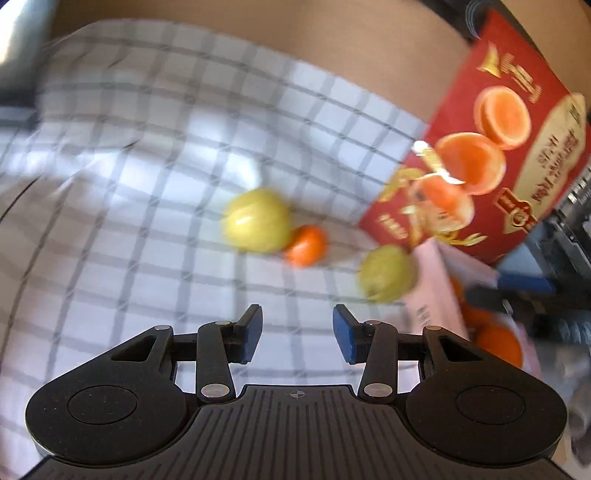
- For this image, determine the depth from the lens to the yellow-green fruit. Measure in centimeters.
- Looks like 23 centimetres.
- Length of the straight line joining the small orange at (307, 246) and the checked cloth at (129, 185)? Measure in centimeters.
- I get 18 centimetres.
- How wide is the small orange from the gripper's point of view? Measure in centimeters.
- It measures about 4 centimetres.
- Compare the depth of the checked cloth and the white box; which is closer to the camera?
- It's the checked cloth.
